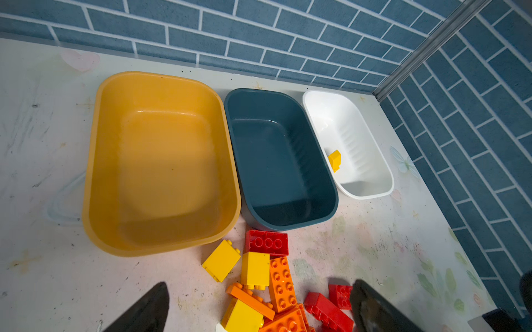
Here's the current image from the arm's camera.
- Which side of the image, right or left, is nearer to the white tub near column 374, row 160?
- Right
- For the slowest grab of the yellow tub near column 97, row 160, should the gripper parked at the left or right edge of the picture be used?
- Right
- To drop the yellow tub near column 97, row 160 out of the shot soonest, which way should the camera pan, left or right?
- Right
- If the robot turned its wrist camera as little as possible so that the white tub near column 374, row 160 just slipped out of view, would it turn right or left?
- Left
